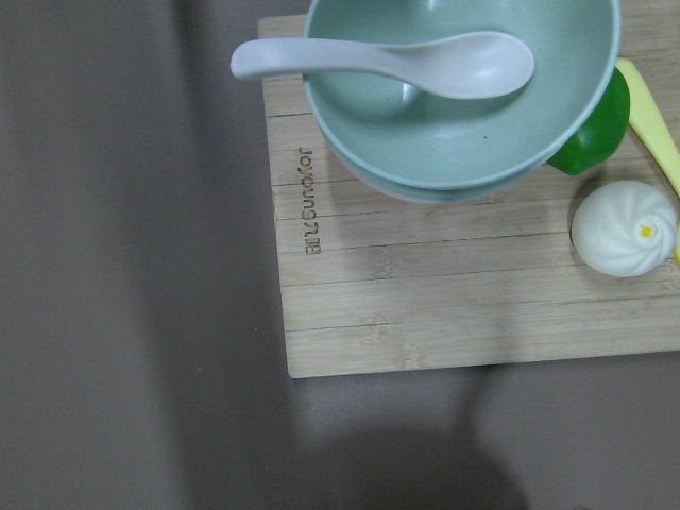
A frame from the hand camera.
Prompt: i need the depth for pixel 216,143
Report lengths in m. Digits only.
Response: 0.339

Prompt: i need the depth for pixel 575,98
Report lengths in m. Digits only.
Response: 0.213

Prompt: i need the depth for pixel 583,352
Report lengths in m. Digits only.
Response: 0.328

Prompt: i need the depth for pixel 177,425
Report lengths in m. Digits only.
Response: 0.356

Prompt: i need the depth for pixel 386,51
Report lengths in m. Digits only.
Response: 0.232

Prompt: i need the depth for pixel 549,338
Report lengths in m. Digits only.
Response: 0.328

